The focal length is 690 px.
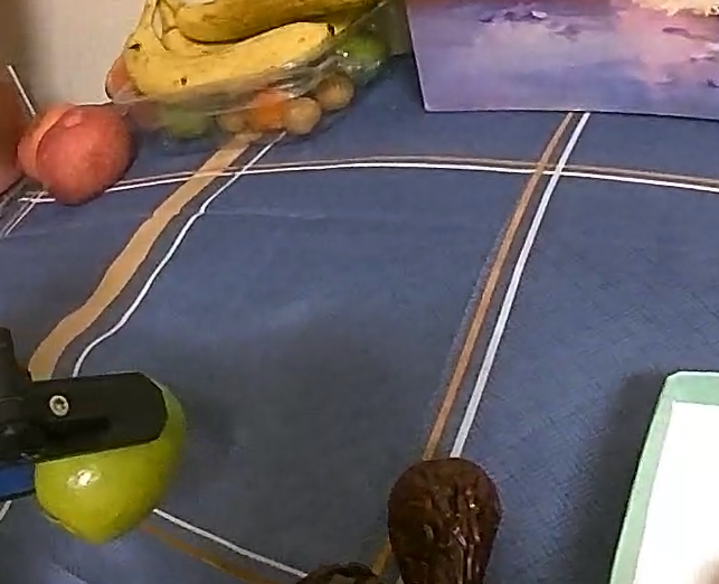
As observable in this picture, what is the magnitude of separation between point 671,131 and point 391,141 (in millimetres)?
160

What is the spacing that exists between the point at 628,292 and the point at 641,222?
4.7cm

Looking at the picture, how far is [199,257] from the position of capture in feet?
1.23

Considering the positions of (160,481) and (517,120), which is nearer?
(160,481)

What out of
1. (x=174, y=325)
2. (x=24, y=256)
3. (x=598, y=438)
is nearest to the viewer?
(x=598, y=438)

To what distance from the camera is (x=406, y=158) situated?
15.12 inches

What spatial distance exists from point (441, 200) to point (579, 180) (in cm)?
6.9

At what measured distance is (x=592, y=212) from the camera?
302 mm

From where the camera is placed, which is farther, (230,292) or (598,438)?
(230,292)

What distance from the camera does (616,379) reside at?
0.763 feet

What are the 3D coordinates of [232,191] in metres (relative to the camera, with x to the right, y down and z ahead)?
(-0.079, -0.064, 0.420)

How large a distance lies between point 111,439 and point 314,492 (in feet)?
0.32

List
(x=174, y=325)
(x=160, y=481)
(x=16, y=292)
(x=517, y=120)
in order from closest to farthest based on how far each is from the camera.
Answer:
(x=160, y=481), (x=174, y=325), (x=517, y=120), (x=16, y=292)

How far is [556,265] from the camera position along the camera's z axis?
28.2 centimetres

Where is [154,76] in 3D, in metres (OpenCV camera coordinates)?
(-0.146, -0.161, 0.466)

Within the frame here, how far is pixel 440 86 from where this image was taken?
41.2cm

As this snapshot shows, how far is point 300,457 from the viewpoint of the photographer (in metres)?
0.25

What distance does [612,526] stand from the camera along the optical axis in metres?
0.19

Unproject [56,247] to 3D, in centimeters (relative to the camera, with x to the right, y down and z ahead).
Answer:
(-21.7, -4.1, 46.3)

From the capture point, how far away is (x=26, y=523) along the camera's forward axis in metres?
0.28

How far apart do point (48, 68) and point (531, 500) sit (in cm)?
66.6

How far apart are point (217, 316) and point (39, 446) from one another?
190 mm

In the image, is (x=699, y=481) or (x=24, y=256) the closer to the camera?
(x=699, y=481)
